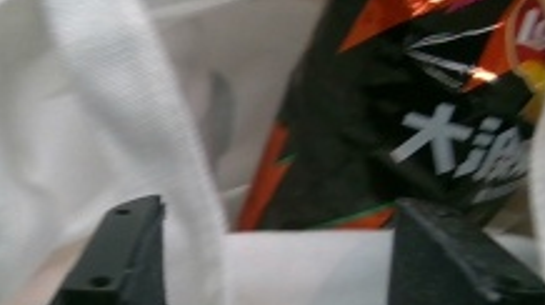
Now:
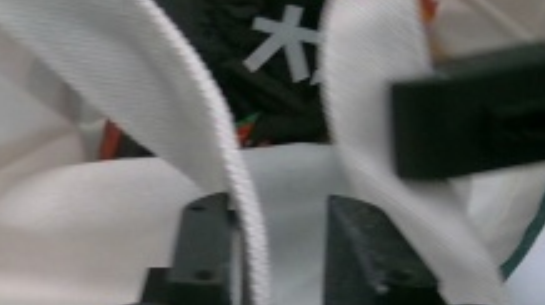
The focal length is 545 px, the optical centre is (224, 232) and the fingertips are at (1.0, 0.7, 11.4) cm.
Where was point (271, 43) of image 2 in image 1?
[420, 137]
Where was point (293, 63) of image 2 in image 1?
[438, 157]
